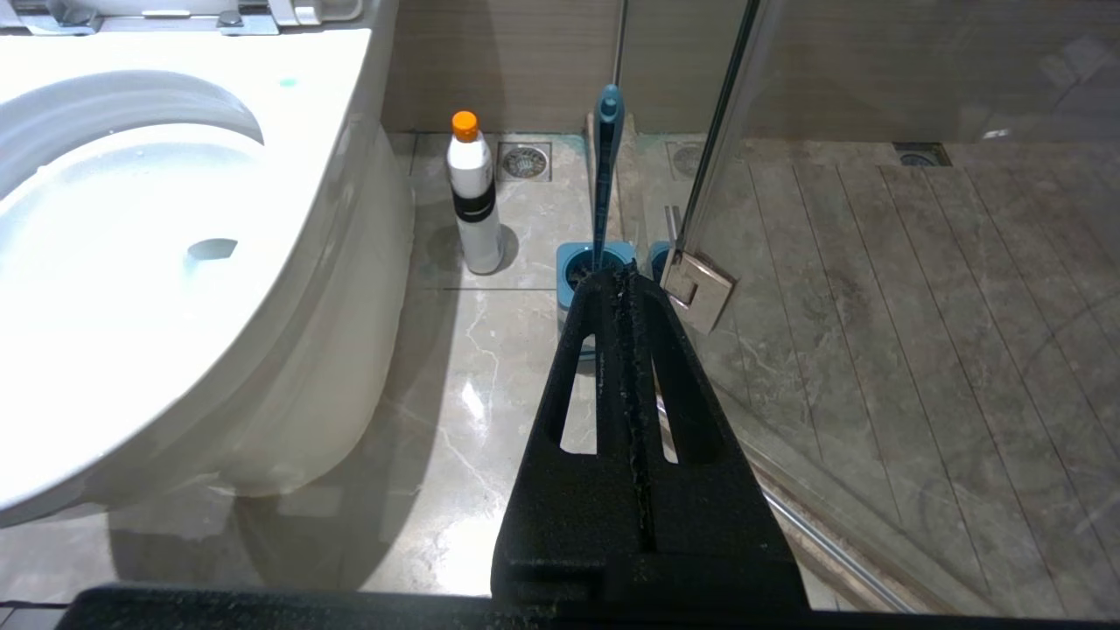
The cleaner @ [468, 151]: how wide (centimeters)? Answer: about 5.4 cm
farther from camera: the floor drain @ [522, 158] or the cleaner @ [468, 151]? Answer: the floor drain
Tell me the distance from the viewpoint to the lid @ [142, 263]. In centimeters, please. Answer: about 57.6 cm
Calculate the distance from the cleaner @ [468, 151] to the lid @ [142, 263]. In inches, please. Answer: about 14.4 in
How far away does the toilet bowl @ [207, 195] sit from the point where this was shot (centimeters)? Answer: about 60.6 cm
